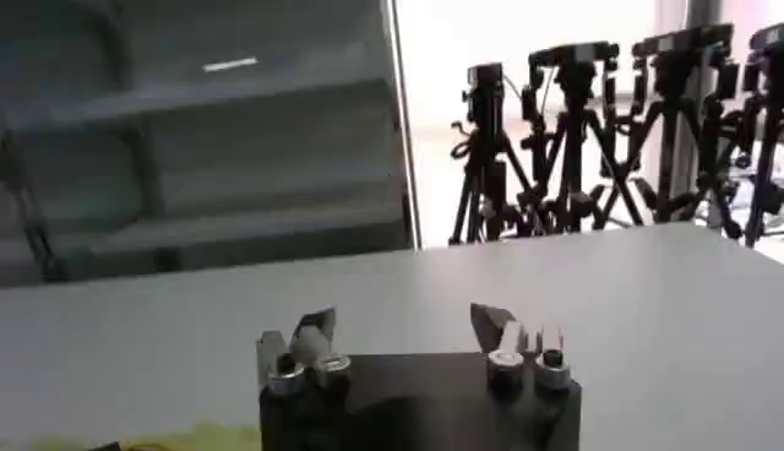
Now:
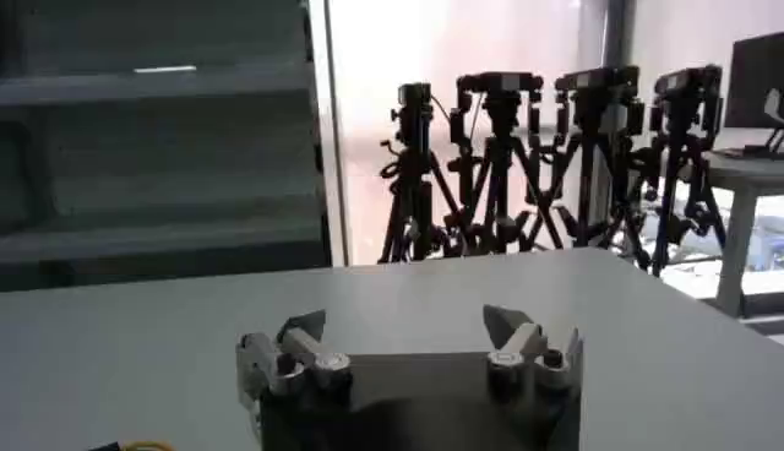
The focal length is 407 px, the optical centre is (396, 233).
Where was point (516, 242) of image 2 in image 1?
[590, 216]
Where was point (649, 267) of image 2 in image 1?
[741, 238]
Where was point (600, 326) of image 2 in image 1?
[699, 298]
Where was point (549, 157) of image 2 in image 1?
[626, 128]
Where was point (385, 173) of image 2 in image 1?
[455, 154]
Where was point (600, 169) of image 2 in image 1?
[684, 138]
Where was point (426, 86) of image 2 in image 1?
[498, 66]
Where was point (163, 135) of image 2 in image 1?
[248, 129]
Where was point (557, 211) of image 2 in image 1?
[635, 183]
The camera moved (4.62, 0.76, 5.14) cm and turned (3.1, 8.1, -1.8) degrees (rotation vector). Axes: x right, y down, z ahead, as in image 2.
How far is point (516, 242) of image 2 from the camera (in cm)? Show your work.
In image 1: (590, 216)
Lens distortion: small
Without the rotation = (590, 216) rotated by (-3.1, -8.1, 1.8) degrees = (523, 243)
Disparity in x = 523 - 516 = 7 px, too small to triangulate
Depth ≈ 125.9 cm
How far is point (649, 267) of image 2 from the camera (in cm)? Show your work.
In image 1: (741, 238)
Lens distortion: small
Without the rotation = (741, 238) rotated by (-3.1, -8.1, 1.8) degrees = (652, 267)
Disparity in x = 652 - 649 = 3 px, too small to triangulate
Depth ≈ 128.8 cm
